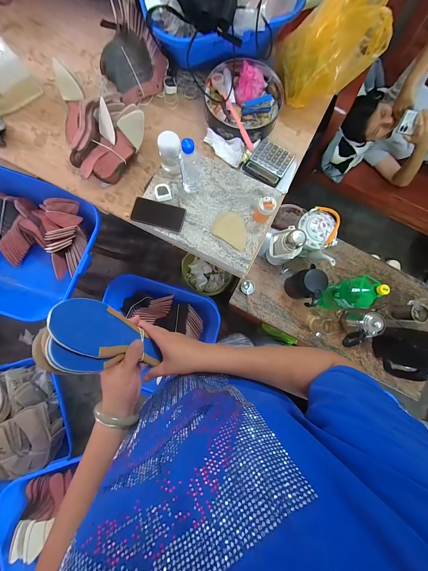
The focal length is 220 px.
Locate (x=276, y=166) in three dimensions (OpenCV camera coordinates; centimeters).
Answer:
(22.0, -41.9, 76.8)

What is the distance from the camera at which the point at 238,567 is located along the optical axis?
148mm

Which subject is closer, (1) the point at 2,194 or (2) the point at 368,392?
(2) the point at 368,392

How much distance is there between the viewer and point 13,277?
1011mm

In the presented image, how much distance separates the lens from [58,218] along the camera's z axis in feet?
2.78

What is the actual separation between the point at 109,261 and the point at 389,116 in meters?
1.72

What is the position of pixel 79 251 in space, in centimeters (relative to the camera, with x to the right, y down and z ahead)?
(-56.7, -14.3, 91.9)

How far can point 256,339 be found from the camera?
4.465ft

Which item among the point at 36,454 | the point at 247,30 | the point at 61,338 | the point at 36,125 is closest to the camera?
the point at 61,338

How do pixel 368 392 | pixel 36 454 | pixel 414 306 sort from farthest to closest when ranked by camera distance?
pixel 36 454 > pixel 414 306 > pixel 368 392

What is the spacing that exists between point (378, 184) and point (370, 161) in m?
0.14

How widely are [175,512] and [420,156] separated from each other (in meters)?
1.49

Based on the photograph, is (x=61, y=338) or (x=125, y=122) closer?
(x=61, y=338)

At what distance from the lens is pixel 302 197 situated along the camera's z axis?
1.39 m

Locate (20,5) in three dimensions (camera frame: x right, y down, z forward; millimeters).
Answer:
(-748, -1087, 844)

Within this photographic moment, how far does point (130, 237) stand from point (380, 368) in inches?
62.01

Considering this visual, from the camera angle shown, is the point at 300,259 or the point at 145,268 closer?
the point at 300,259

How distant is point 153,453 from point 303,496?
155 millimetres

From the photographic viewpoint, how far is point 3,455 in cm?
100.5

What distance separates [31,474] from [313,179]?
197.5cm

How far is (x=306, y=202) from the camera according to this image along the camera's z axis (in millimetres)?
1382

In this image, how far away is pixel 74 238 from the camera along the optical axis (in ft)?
2.93

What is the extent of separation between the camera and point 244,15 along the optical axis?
2.068ft
